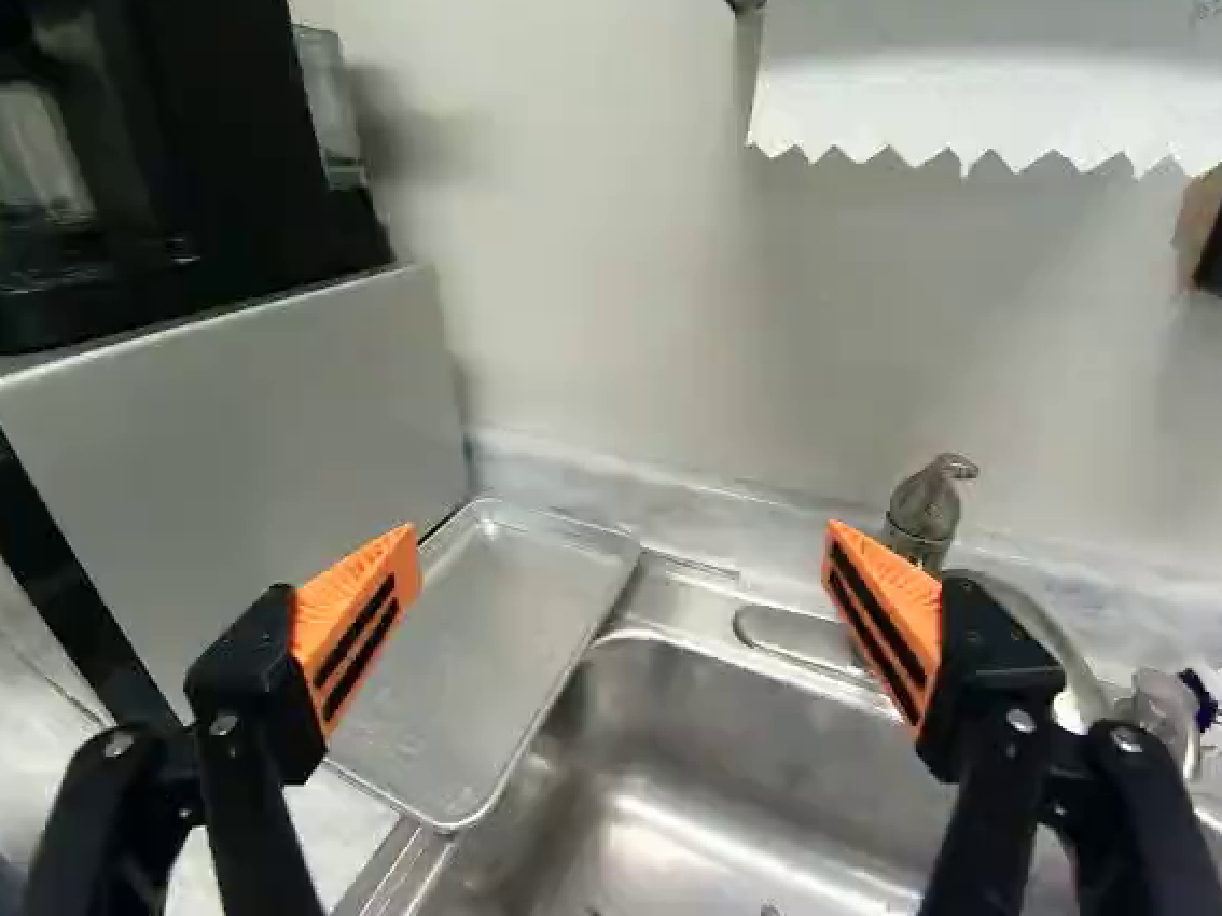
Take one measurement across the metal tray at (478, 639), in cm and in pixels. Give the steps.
True size: about 32.2 cm
Opposite edges: (383, 799), (553, 516)
Size in the image = sqrt((553 - 383)^2 + (799 - 516)^2) = 330 px
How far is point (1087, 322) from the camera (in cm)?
39.1
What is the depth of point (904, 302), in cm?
43.5
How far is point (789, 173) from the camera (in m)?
0.43
